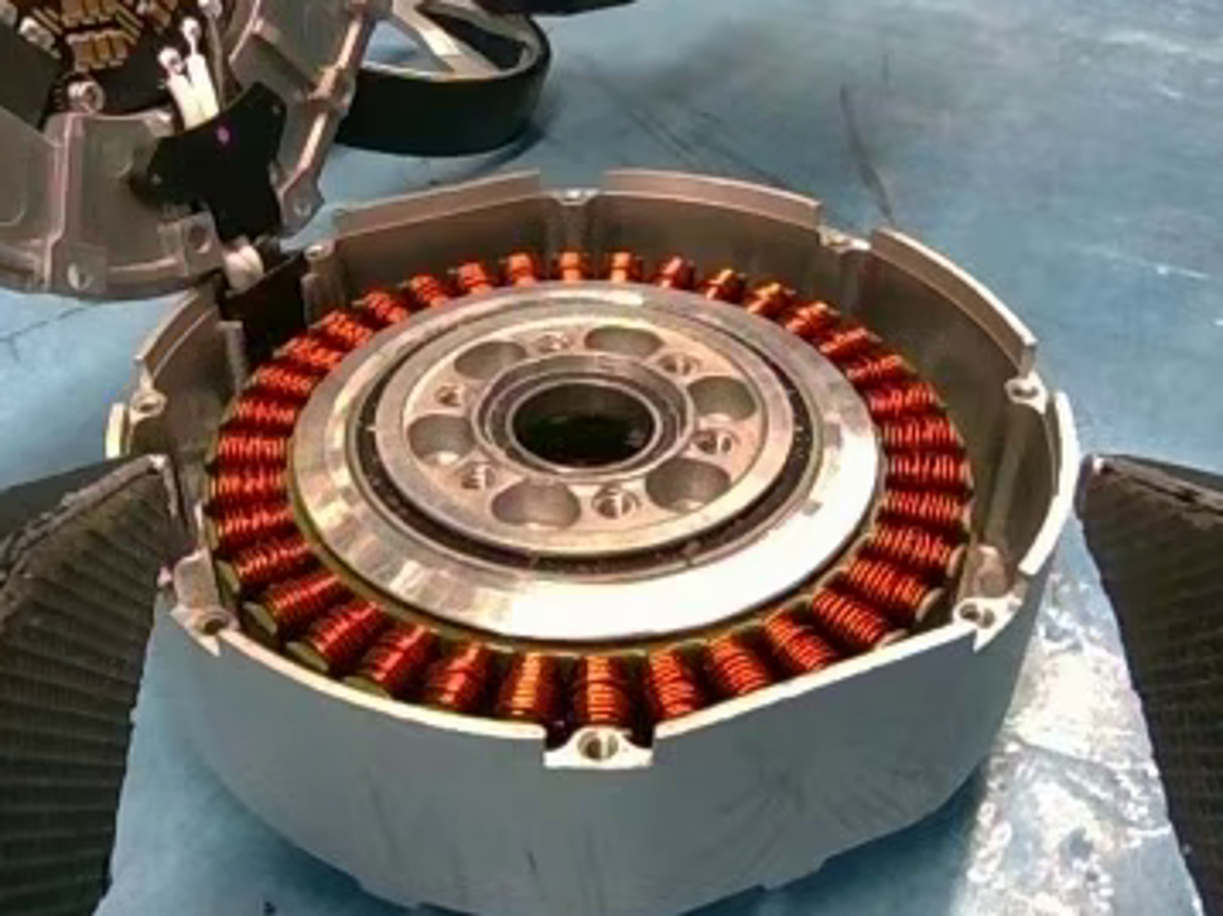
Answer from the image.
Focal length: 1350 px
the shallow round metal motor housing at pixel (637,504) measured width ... 8.3 cm
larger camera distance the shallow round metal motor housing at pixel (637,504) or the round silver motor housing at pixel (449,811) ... The shallow round metal motor housing
